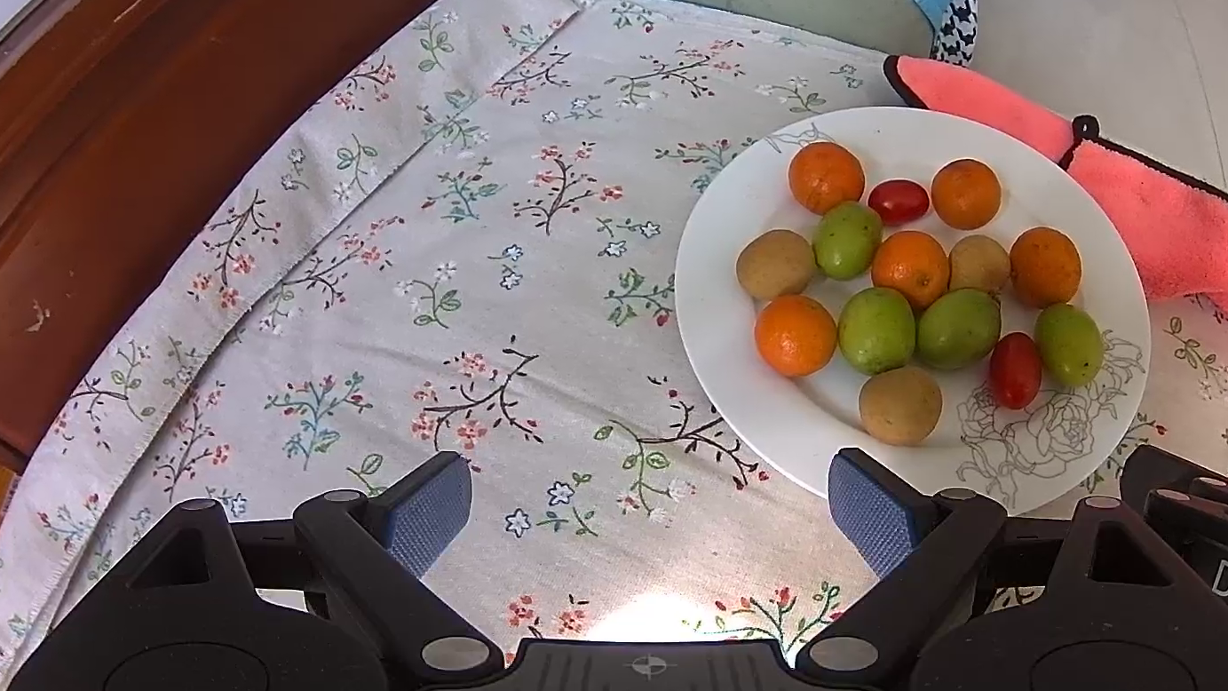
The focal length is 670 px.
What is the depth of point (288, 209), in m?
0.298
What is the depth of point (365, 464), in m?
0.240
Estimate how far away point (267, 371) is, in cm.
27.3
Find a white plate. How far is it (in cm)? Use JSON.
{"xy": [1033, 455], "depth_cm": 20.8}
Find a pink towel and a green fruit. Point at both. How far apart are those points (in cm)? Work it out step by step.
Pink towel: pixel (1191, 238), depth ≈ 23.3 cm
Green fruit: pixel (875, 322), depth ≈ 22.8 cm
Offset in the image plane ≈ 17.5 cm
Depth offset = 23.3 − 22.8 = 0.5 cm
Straight-line distance = √(offset in the image plane² + depth offset²) = √(17.5² + 0.5²) = 17.5 cm
